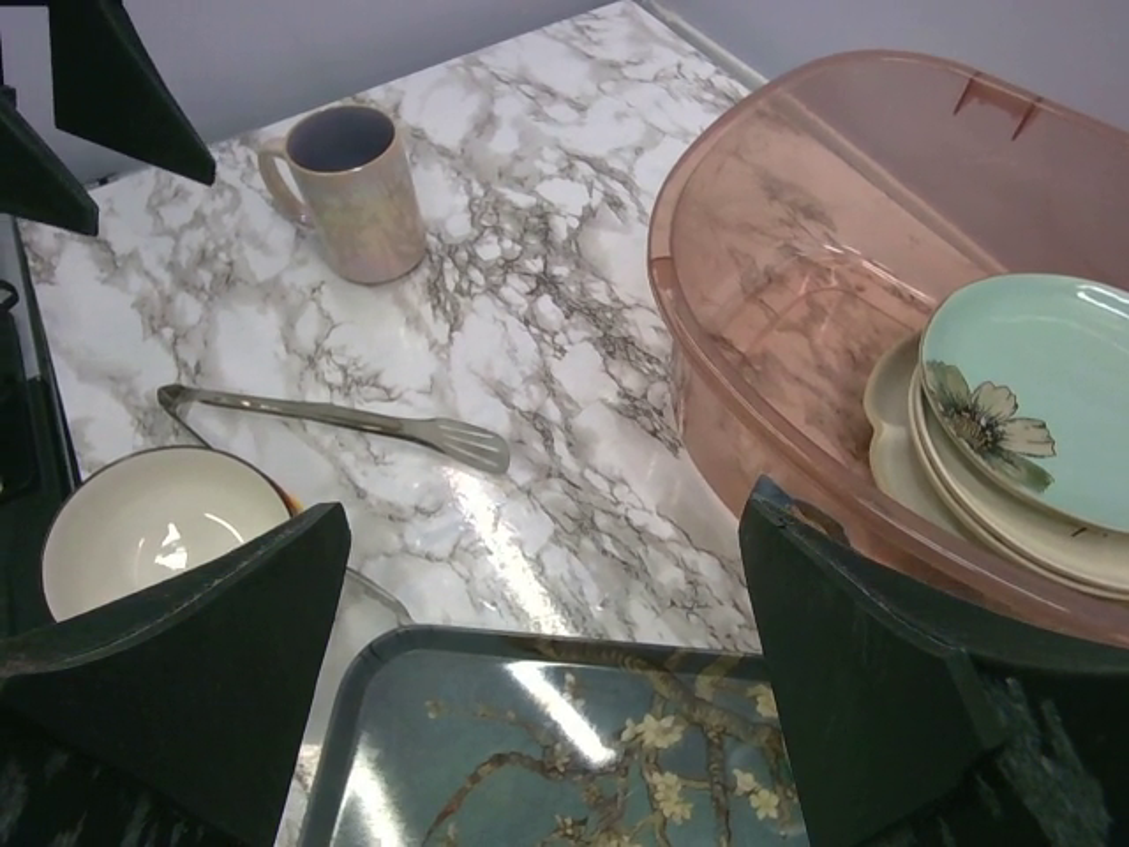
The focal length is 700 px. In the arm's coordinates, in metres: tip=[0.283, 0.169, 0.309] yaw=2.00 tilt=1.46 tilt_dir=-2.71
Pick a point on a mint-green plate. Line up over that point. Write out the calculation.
Mint-green plate: at (1025, 352)
Spot straight below the gripper: (565, 744)
Gap right in the picture: about 0.304 m
Gap up in the picture: about 0.220 m
Picture right, in the arm's axes = (cos(yaw), sin(yaw)) = (cos(2.00), sin(2.00)) = (-0.416, 0.909)
Picture up, in the arm's axes = (-sin(yaw), cos(yaw)) = (-0.909, -0.416)
Move = gap right * picture right + gap up * picture up = 0.304 * (-0.416, 0.909) + 0.220 * (-0.909, -0.416) = (-0.326, 0.185) m
Target = tip + move = (0.283, 0.169) + (-0.326, 0.185) = (-0.043, 0.354) m
Distance to move = sqrt((-0.326)^2 + 0.185^2) = 0.375 m
Lined up before the move (within 0.02 m)? 0.375 >= 0.02, so no
